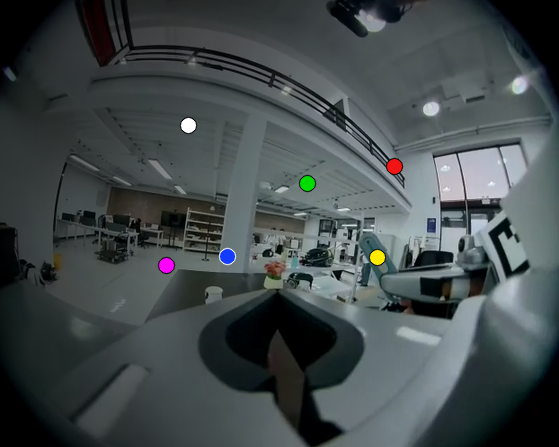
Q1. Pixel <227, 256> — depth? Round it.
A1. 1.1 meters

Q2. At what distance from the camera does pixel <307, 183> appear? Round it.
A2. 3.5 meters

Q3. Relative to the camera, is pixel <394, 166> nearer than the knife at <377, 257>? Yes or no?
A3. No

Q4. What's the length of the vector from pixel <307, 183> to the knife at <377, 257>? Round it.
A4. 3.6 meters

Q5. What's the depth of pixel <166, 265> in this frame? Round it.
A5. 3.0 meters

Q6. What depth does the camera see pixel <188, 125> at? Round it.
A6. 1.5 meters

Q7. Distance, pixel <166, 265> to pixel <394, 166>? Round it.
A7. 7.2 meters

